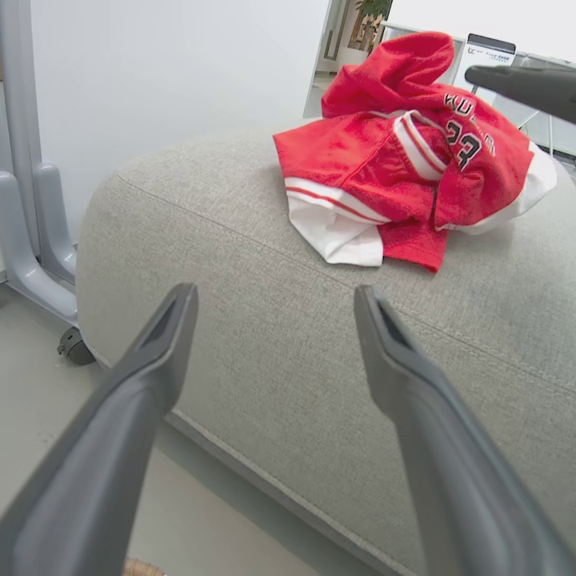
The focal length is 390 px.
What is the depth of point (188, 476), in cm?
47.1
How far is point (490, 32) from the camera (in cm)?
267.0
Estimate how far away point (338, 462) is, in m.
0.310
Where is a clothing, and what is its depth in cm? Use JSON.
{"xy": [414, 166], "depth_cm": 29.2}
